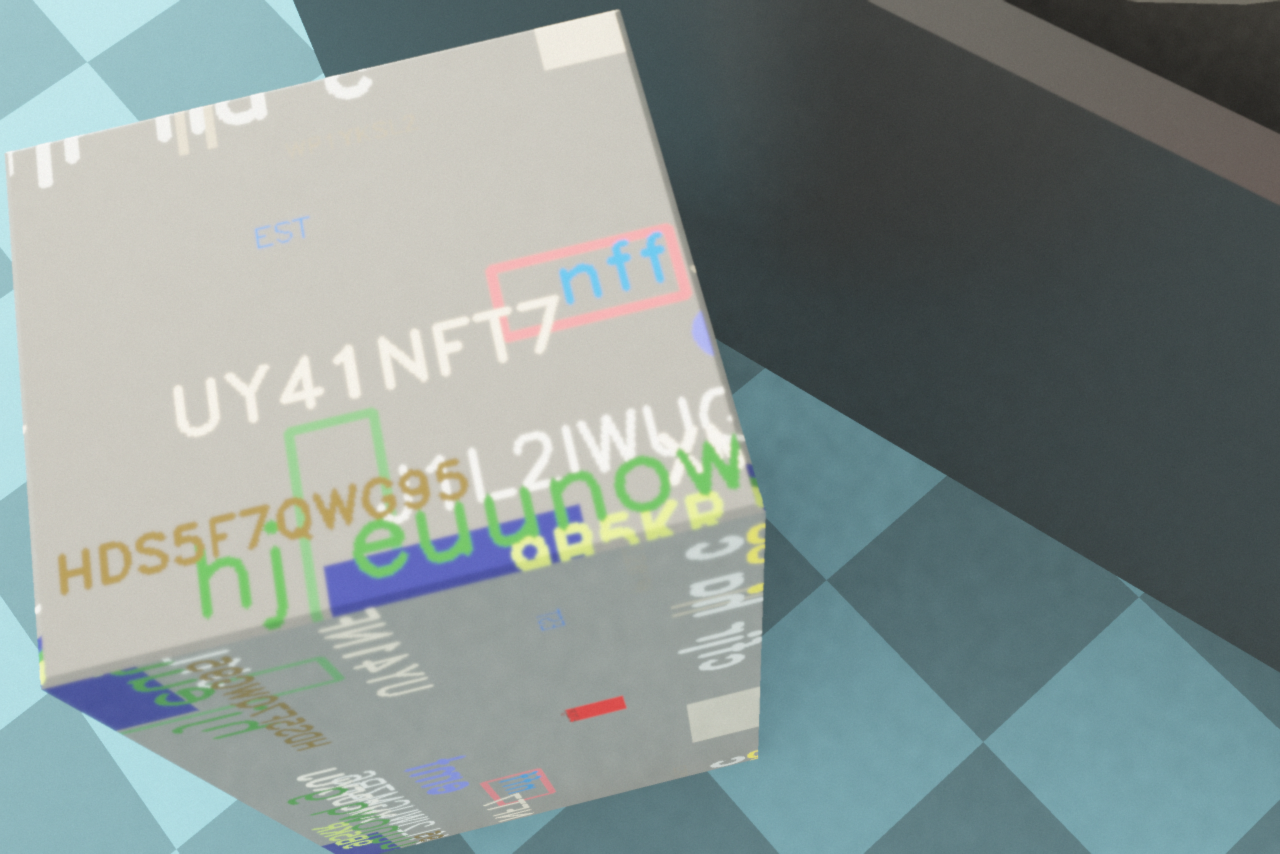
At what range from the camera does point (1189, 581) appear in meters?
0.261

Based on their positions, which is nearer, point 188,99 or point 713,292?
point 713,292

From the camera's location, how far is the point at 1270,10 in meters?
0.211

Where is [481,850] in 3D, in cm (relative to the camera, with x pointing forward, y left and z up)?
(26.5, 2.8, -7.5)

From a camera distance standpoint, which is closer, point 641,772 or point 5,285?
point 641,772

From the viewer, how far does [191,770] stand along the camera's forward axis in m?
0.189

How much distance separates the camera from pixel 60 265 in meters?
0.169

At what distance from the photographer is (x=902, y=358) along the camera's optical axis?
25.9cm

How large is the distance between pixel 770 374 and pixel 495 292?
141 millimetres

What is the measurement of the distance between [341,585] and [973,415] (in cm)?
14.2

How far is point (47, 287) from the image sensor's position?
0.168 m

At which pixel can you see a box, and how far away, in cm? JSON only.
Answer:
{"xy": [389, 444], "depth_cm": 15.7}

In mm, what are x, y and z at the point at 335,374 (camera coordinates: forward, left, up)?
(161, 33, 6)

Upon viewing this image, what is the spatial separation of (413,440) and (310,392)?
0.013m

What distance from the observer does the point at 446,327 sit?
0.162 metres

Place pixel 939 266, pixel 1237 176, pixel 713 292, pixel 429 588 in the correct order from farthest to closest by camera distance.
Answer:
1. pixel 713 292
2. pixel 939 266
3. pixel 1237 176
4. pixel 429 588

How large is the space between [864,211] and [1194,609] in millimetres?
102

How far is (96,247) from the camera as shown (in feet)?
0.557
